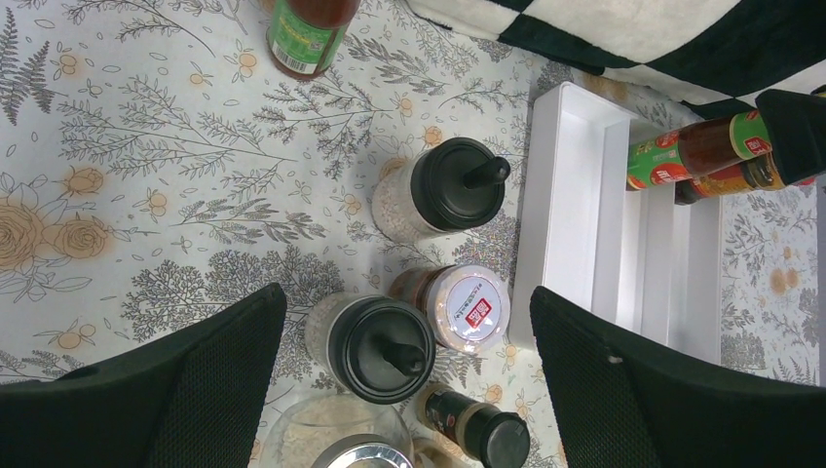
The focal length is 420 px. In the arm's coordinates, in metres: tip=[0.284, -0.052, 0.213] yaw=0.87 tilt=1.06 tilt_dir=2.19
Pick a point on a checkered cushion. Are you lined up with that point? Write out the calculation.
Checkered cushion: pixel (712, 51)
Spot straight below the gripper: (305, 292)
Gap right in the image ≈ 0.347 m
Gap up in the image ≈ 0.228 m
Image right, in the arm's axes = (cos(yaw), sin(yaw)) = (cos(0.87), sin(0.87)) = (0.645, 0.764)
Image up, in the arm's axes = (-sin(yaw), cos(yaw)) = (-0.764, 0.645)
Move = gap right · image right + gap up · image up = 0.347 · (0.645, 0.764) + 0.228 · (-0.764, 0.645) = (0.050, 0.412) m
Target = tip + move = (0.284, -0.052) + (0.050, 0.412) = (0.334, 0.360) m
Length of the move = √(0.050² + 0.412²) = 0.415 m
Lined up (within 0.02 m)? 0.415 ≥ 0.02, so no
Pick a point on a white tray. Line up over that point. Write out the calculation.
White tray: pixel (618, 249)
Spot straight below the gripper: (305, 292)
Gap right in the image ≈ 0.323 m
Gap up in the image ≈ 0.049 m
Image right, in the arm's axes = (cos(yaw), sin(yaw)) = (cos(0.87), sin(0.87)) = (0.645, 0.764)
Image up, in the arm's axes = (-sin(yaw), cos(yaw)) = (-0.764, 0.645)
Move = gap right · image right + gap up · image up = 0.323 · (0.645, 0.764) + 0.049 · (-0.764, 0.645) = (0.171, 0.278) m
Target = tip + move = (0.284, -0.052) + (0.171, 0.278) = (0.455, 0.226) m
Length of the move = √(0.171² + 0.278²) = 0.326 m
Lined up before moving (within 0.02 m)? 0.326 ≥ 0.02, so no
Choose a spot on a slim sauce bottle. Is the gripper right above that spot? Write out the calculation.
Slim sauce bottle: pixel (311, 21)
Spot straight below the gripper: (305, 292)
Gap right in the image ≈ -0.019 m
Gap up in the image ≈ 0.173 m
Image right, in the arm's axes = (cos(yaw), sin(yaw)) = (cos(0.87), sin(0.87)) = (0.645, 0.764)
Image up, in the arm's axes = (-sin(yaw), cos(yaw)) = (-0.764, 0.645)
Move = gap right · image right + gap up · image up = -0.019 · (0.645, 0.764) + 0.173 · (-0.764, 0.645) = (-0.144, 0.097) m
Target = tip + move = (0.284, -0.052) + (-0.144, 0.097) = (0.140, 0.045) m
Length of the move = √((-0.144)² + 0.097²) = 0.174 m
Lined up (within 0.02 m)? 0.174 ≥ 0.02, so no
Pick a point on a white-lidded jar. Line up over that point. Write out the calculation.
White-lidded jar: pixel (457, 292)
Spot straight below the gripper: (305, 292)
Gap right in the image ≈ 0.084 m
Gap up in the image ≈ 0.000 m
Image right, in the arm's axes = (cos(yaw), sin(yaw)) = (cos(0.87), sin(0.87)) = (0.645, 0.764)
Image up, in the arm's axes = (-sin(yaw), cos(yaw)) = (-0.764, 0.645)
Move = gap right · image right + gap up · image up = 0.084 · (0.645, 0.764) + 0.000 · (-0.764, 0.645) = (0.054, 0.064) m
Target = tip + move = (0.284, -0.052) + (0.054, 0.064) = (0.338, 0.012) m
Length of the move = √(0.054² + 0.064²) = 0.084 m
Lined up before moving (within 0.02 m)? 0.084 ≥ 0.02, so no
